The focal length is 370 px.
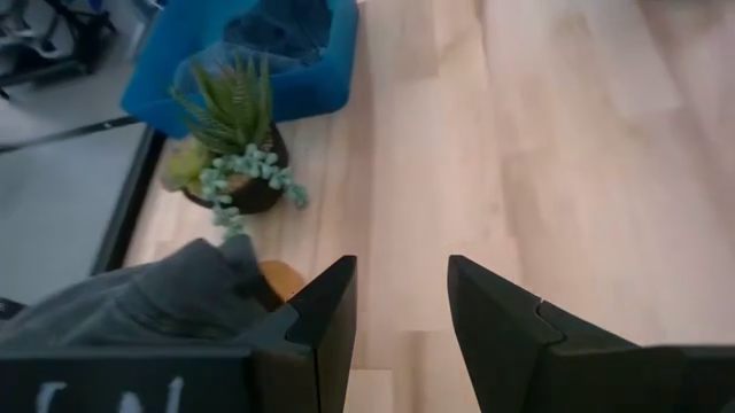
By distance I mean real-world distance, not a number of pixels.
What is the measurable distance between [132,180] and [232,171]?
0.198 meters

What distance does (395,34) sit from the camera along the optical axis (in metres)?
0.417

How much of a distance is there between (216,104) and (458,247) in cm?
21.7

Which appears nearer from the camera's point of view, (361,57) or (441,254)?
(441,254)

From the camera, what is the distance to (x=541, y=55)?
34.4cm

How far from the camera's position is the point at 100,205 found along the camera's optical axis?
5.950 feet

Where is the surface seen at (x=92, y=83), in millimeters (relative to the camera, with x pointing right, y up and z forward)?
(-1810, 827, 2393)

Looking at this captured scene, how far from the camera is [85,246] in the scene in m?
1.715

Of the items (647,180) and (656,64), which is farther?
(656,64)

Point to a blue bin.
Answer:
(248,57)

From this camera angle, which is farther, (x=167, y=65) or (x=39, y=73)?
(x=39, y=73)

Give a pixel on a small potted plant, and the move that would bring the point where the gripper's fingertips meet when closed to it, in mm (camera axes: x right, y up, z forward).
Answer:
(236, 145), offset (-118, 71, 188)

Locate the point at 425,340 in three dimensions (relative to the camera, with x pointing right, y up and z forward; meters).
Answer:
(0.040, -0.094, 0.267)

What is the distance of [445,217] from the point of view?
30.4 centimetres

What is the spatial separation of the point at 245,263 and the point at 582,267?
0.224m

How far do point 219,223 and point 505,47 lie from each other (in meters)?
0.313

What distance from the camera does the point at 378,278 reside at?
11.76 inches

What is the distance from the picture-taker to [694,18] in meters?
0.312

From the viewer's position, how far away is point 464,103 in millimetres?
347
